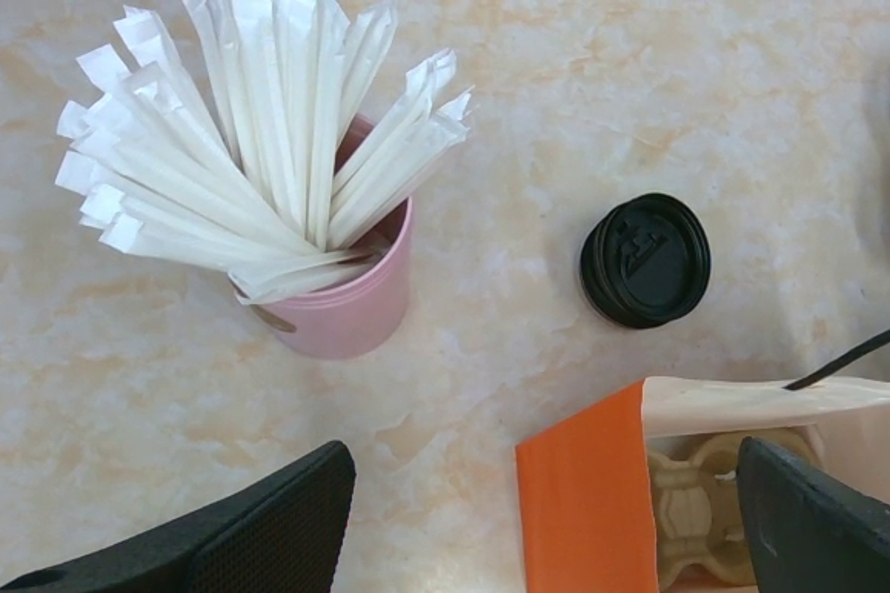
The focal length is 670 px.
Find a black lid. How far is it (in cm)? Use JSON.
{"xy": [644, 261], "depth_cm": 48.7}
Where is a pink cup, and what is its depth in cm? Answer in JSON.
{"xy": [331, 323], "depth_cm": 37.1}
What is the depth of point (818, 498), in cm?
10.6
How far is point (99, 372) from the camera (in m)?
0.436
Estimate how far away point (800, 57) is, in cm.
60.7
